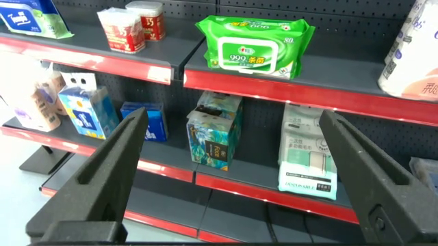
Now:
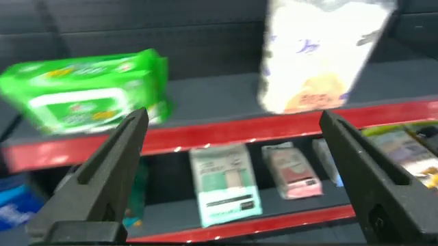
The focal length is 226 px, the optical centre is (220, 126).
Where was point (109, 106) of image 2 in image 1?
[263, 54]
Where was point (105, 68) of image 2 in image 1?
[270, 26]
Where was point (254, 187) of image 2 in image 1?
[334, 174]
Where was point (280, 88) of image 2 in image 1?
[407, 71]
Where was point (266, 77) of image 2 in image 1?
[396, 60]
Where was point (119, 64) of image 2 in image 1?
[279, 25]
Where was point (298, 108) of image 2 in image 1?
[418, 96]
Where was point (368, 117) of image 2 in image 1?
out of view
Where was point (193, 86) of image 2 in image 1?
[317, 61]
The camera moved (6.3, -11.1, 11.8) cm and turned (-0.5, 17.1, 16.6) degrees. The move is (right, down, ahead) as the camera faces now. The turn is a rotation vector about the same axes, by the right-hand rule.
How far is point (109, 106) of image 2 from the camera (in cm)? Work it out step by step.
Match in image 1: (263, 54)
Lens distortion: small
Without the rotation = (263, 54) rotated by (0.5, -17.1, -16.6) degrees = (173, 52)
Disparity in x = 173 - 109 = 64 px
Pixels from centre = 173 - 220 = -47 px
Depth = (focal length * move right - pixels from centre * move ahead) / disparity = (226 * 6.3 - (-47) * 11.8) / 64 = (1423.8 - (-554.6)) / 64 = 1978.4 / 64 = 30.9 cm
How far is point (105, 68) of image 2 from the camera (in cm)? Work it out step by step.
Match in image 1: (270, 26)
Lens distortion: small
Without the rotation = (270, 26) rotated by (0.5, -17.1, -16.6) degrees = (172, 23)
Disparity in x = 172 - 105 = 67 px
Pixels from centre = 172 - 220 = -48 px
Depth = (focal length * move right - pixels from centre * move ahead) / disparity = (226 * 6.3 - (-48) * 11.8) / 67 = (1423.8 - (-566.4)) / 67 = 1990.2 / 67 = 29.7 cm
